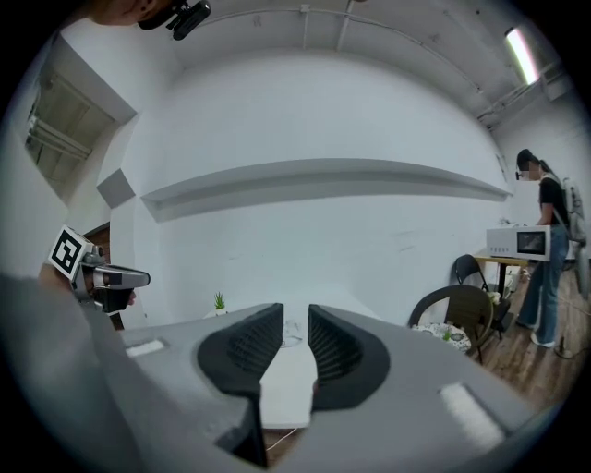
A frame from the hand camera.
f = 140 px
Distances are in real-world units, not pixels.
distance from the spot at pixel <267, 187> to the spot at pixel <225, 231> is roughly thirty-five centimetres
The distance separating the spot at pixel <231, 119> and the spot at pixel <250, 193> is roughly forty-seven centimetres.
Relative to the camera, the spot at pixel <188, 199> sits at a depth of seventy-six centimetres.
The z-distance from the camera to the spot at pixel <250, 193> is seventy-seven centimetres.
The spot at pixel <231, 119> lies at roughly sixty-four centimetres from the camera.
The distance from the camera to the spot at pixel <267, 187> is seventy-eight centimetres.
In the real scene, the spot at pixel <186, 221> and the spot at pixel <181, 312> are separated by sixty-two centimetres, point to point.
